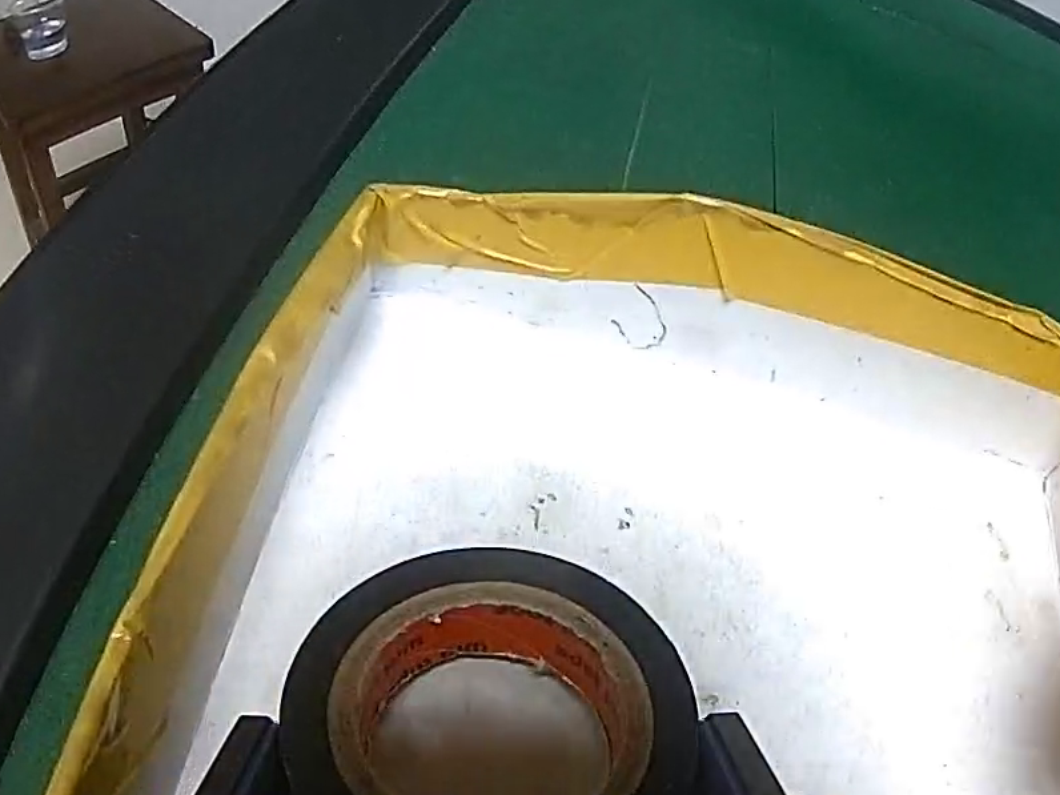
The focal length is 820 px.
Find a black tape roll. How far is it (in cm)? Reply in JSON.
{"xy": [514, 605], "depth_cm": 12.5}
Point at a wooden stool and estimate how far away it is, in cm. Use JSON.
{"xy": [129, 52], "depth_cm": 72.9}
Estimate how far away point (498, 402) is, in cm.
16.8
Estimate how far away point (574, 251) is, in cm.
16.2
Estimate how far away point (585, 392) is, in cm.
17.2
